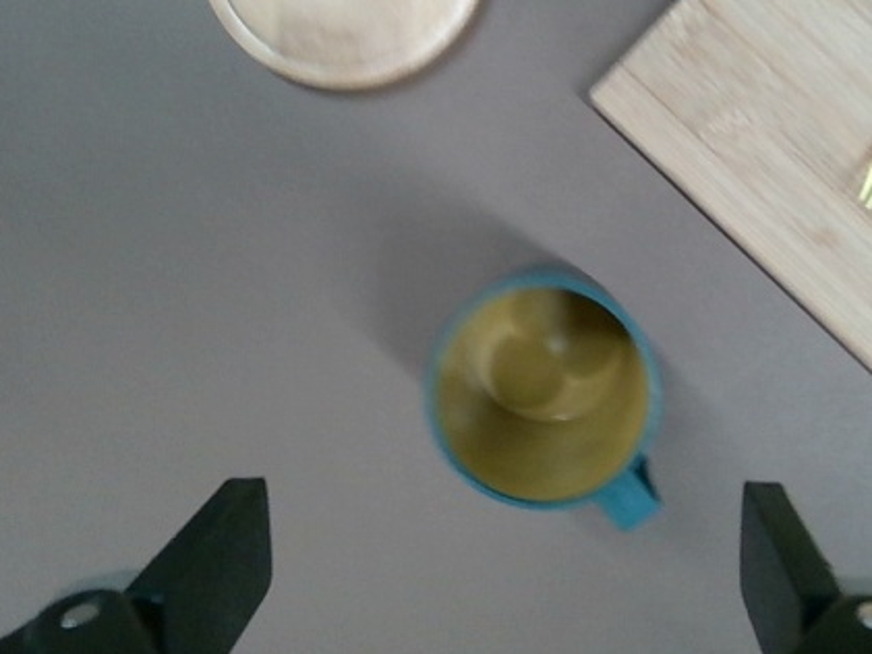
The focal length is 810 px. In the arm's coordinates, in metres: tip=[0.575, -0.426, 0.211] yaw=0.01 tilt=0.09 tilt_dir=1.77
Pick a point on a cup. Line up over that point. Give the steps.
Cup: at (541, 379)
Going straight down, the gripper lands at: (543, 358)
Gap right in the picture ≈ -0.001 m
Gap up in the picture ≈ -0.010 m
Picture right, in the arm's axes = (cos(yaw), sin(yaw)) = (cos(0.01), sin(0.01)) = (1.000, 0.010)
Picture up, in the arm's axes = (-sin(yaw), cos(yaw)) = (-0.010, 1.000)
Move = gap right × picture right + gap up × picture up = -0.001 × (1.000, 0.010) + (-0.010) × (-0.010, 1.000) = (-0.001, -0.010) m
Target = tip + move = (0.575, -0.426) + (-0.001, -0.010) = (0.574, -0.436) m
Length of the move = √((-0.001)² + (-0.010)²) = 0.010 m
Lined up to begin with (within 0.02 m)? 0.010 < 0.02, so yes
